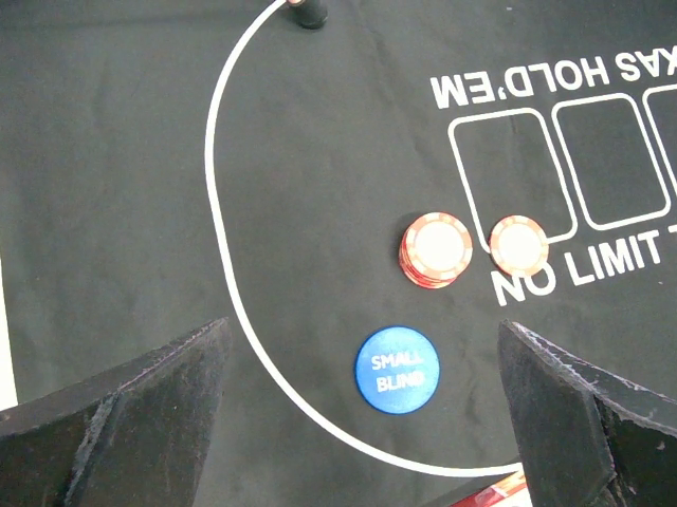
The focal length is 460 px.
The off-center distance of the blue button disc from the gripper centerline is 1.4 cm right.
